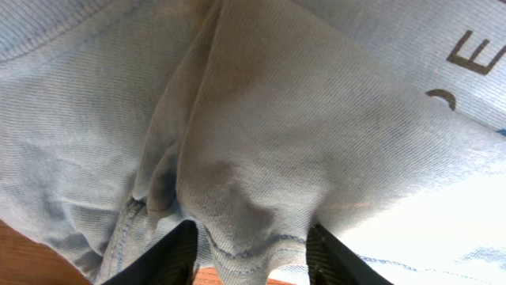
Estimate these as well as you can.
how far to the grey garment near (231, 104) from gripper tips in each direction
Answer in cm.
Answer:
left: 1; up: 5; back: 0
